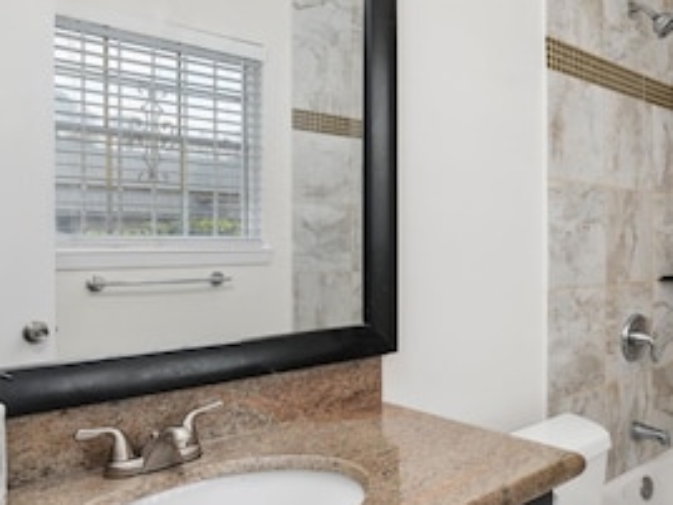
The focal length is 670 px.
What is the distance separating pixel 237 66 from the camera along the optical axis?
1340 millimetres

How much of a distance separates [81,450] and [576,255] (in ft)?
4.64

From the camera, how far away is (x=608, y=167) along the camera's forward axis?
6.86 ft

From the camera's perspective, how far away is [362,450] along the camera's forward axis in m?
1.17

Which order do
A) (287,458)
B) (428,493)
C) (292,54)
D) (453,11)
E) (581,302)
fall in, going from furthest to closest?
(581,302) → (453,11) → (292,54) → (287,458) → (428,493)

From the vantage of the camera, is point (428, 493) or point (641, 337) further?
point (641, 337)

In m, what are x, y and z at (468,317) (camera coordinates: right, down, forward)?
(0.35, 0.17, 1.72)

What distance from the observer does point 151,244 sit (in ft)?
4.07

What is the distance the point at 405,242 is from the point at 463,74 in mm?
481

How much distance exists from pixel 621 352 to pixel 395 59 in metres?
1.28

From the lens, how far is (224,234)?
1321mm

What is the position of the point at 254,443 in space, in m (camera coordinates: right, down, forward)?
(-0.13, 0.34, 1.28)

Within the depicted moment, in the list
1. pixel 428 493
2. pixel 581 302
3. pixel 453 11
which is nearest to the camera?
pixel 428 493

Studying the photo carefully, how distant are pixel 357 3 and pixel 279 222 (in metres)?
0.51

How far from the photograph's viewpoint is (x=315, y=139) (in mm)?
1422

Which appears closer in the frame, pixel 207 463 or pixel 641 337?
pixel 207 463

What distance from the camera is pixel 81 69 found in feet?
3.88

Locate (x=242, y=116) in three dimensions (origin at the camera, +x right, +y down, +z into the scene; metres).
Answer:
(-0.16, -0.26, 1.34)

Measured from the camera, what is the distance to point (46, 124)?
115 centimetres

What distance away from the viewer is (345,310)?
146cm

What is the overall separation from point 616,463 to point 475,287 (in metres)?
0.94

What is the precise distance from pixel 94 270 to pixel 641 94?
6.13ft

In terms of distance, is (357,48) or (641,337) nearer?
(357,48)
